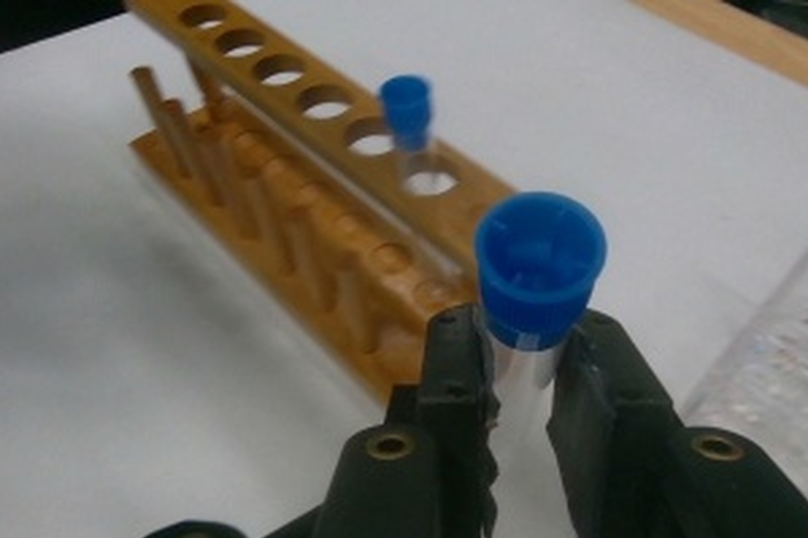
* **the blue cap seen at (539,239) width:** 14 millimetres.
